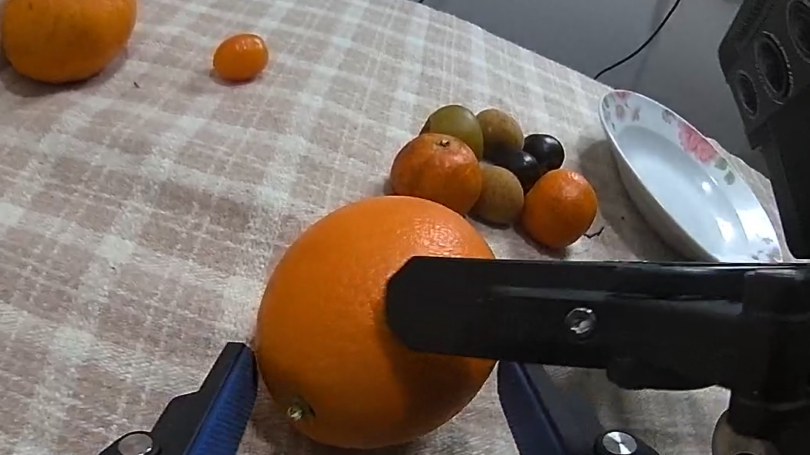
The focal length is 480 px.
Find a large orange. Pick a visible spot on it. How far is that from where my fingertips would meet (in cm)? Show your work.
Where the fingertips would meet: pixel (377, 351), depth ≈ 13.1 cm
Large orange: pixel (333, 364), depth ≈ 9.6 cm
Forward = object depth - fingertip depth = 9.6 - 13.1 = -3.5 cm
Right of the fingertips ≈ -0.9 cm
Down from the fingertips ≈ -0.6 cm
Total distance = √(forward² + right² + down²) = √((-3.5)² + (-0.9)² + (-0.6)²) = 3.7 cm
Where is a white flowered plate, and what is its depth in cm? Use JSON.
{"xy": [685, 183], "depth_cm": 31.2}
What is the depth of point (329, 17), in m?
0.309
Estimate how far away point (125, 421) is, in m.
0.110
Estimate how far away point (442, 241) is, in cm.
11.2
